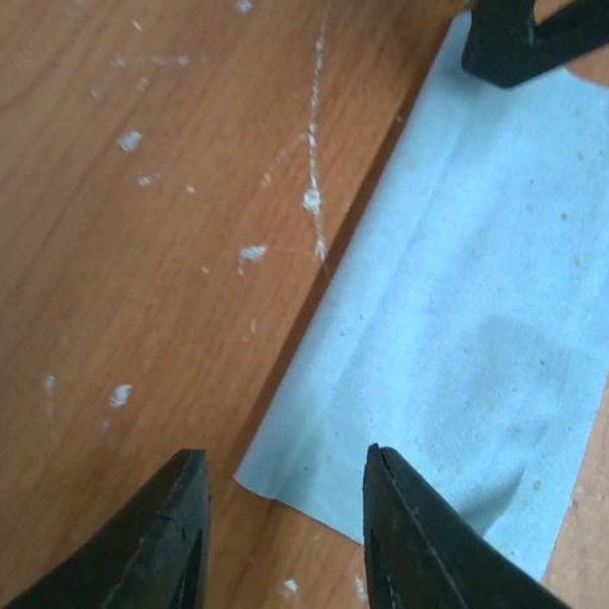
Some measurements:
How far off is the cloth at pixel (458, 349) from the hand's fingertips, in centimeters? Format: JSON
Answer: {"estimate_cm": 5.9}
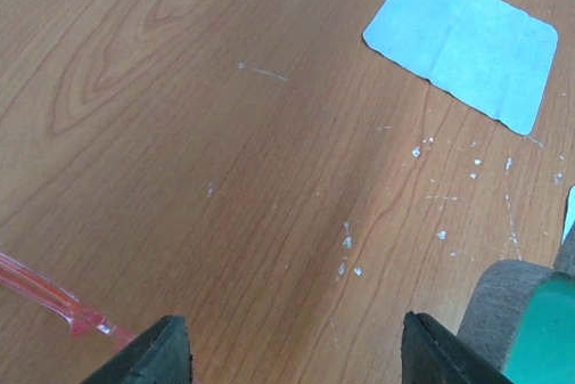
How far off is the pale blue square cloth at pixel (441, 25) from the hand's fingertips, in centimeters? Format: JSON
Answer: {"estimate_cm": 32.1}
